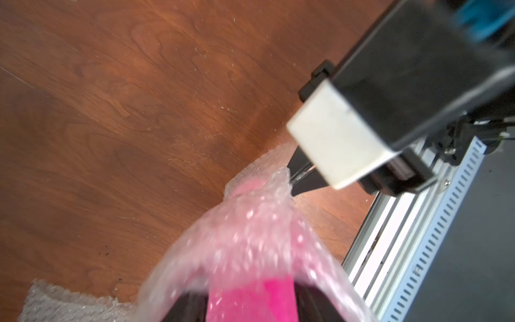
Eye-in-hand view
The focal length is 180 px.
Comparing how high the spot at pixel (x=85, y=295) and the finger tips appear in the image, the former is lower.
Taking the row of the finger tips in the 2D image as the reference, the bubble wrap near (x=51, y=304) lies below it.
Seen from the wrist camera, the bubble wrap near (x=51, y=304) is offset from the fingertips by 9.4 inches to the left.
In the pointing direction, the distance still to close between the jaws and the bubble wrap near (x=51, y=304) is 2.2 inches.
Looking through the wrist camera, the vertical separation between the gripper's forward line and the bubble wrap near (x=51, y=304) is 5.6 inches down.
